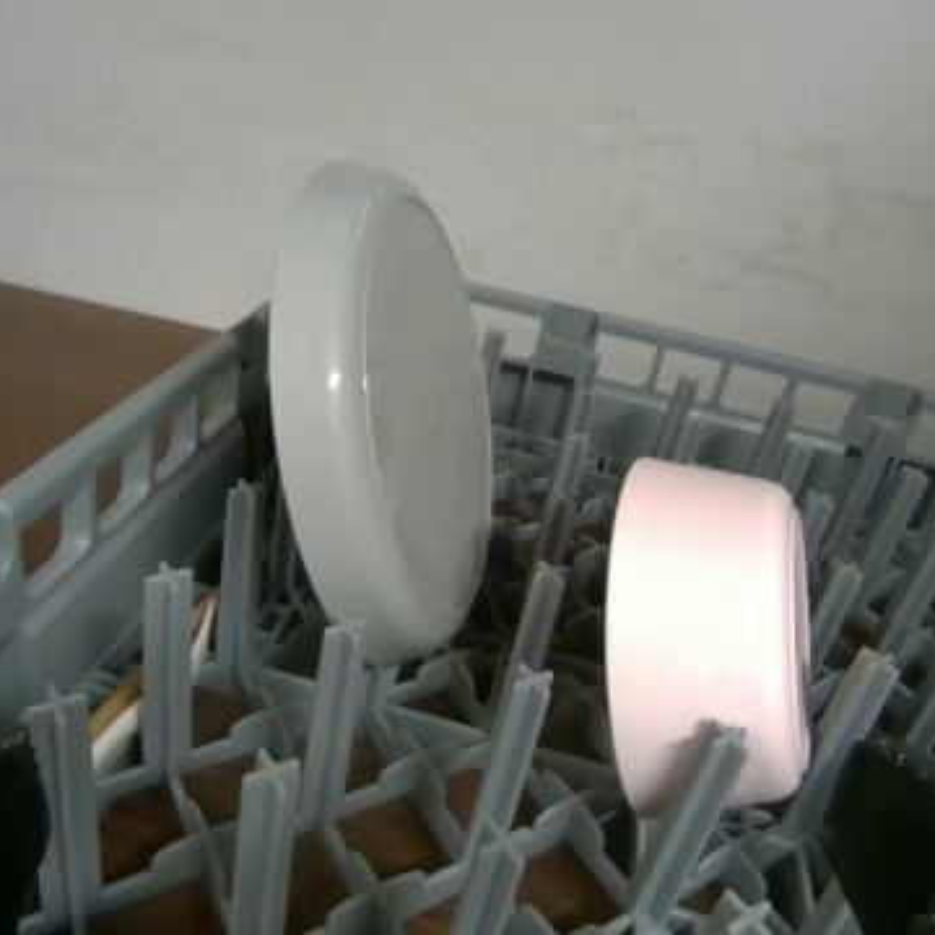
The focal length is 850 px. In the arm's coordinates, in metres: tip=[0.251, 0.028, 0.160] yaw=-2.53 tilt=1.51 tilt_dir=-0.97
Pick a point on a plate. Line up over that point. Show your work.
Plate: pixel (380, 403)
Spot straight below the gripper: below the picture
Offset right in the picture ≈ -0.015 m
Offset up in the picture ≈ 0.160 m
Picture right, in the arm's axes = (cos(yaw), sin(yaw)) = (cos(-2.53), sin(-2.53)) = (-0.819, -0.574)
Picture up, in the arm's axes = (-sin(yaw), cos(yaw)) = (0.574, -0.819)
Move = offset right · picture right + offset up · picture up = -0.015 · (-0.819, -0.574) + 0.160 · (0.574, -0.819) = (0.104, -0.122) m
Target = tip + move = (0.251, 0.028) + (0.104, -0.122) = (0.355, -0.094) m
Length of the move = √(0.104² + (-0.122)²) = 0.160 m
Lined up before the move (within 0.02 m)? 0.160 ≥ 0.02, so no
